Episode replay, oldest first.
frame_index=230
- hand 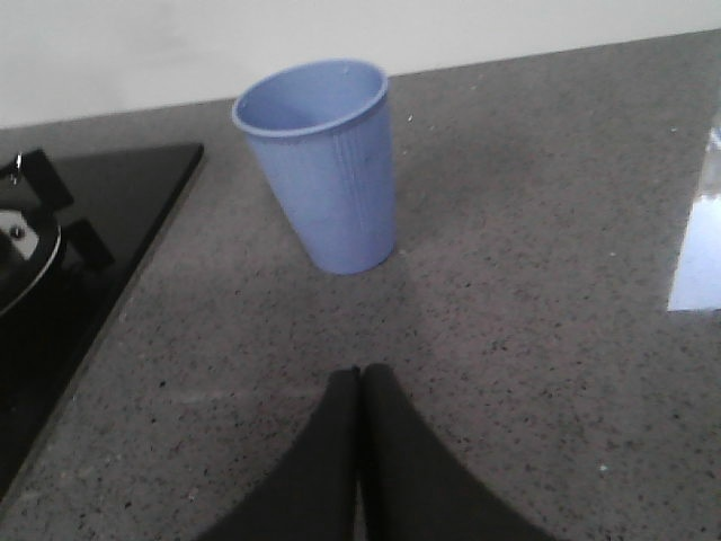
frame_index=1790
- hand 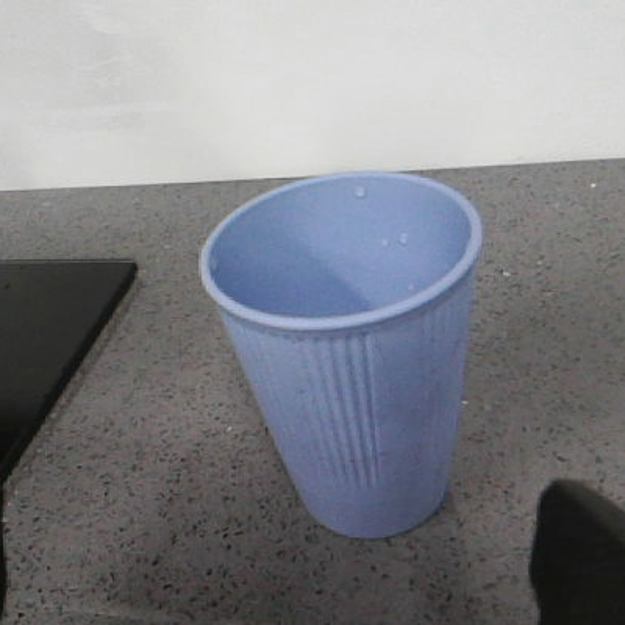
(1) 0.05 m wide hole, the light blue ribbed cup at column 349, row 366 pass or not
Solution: No
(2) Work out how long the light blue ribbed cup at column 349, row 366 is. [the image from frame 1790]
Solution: around 0.116 m
